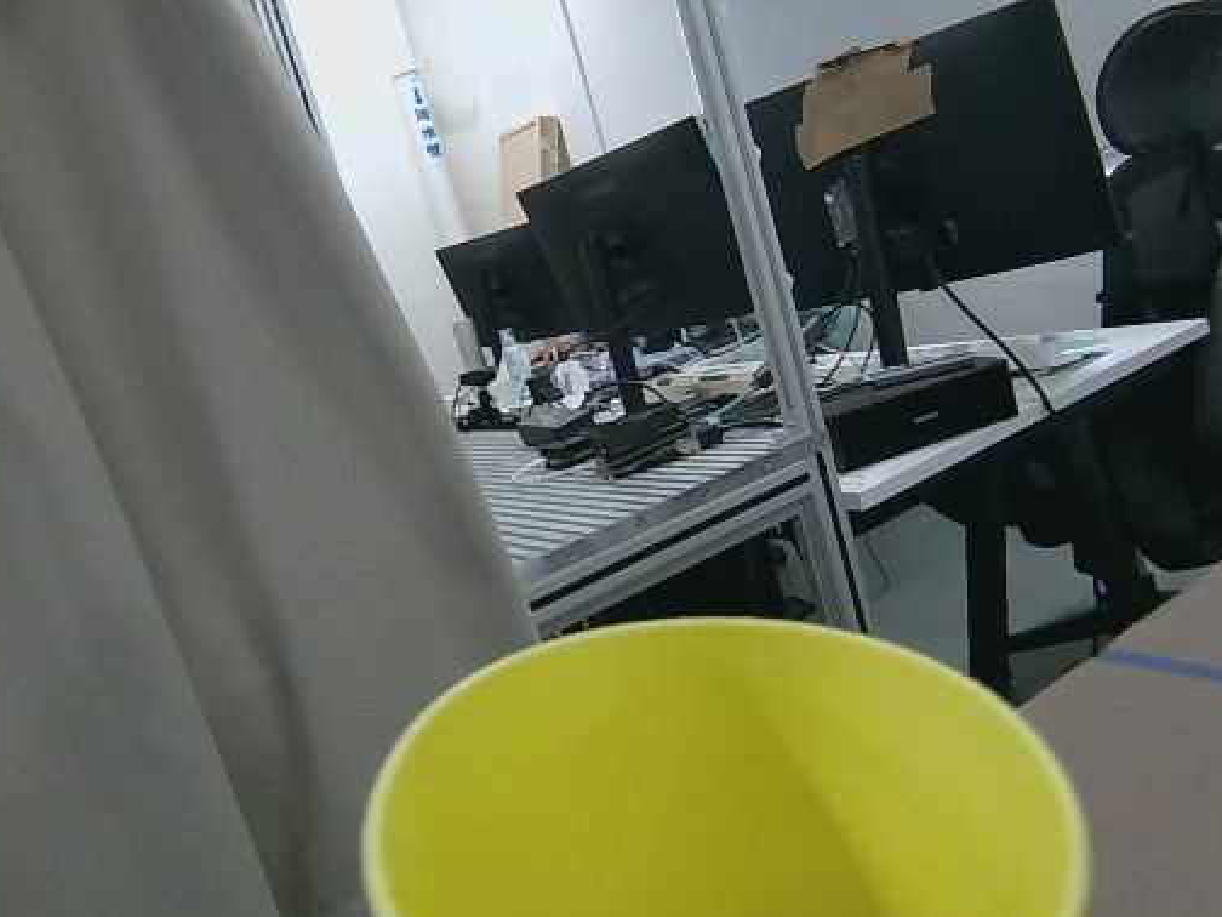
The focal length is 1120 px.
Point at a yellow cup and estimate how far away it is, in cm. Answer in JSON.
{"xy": [706, 821], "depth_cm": 15.6}
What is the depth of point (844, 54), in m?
1.470
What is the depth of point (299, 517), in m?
0.872
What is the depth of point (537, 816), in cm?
14.6
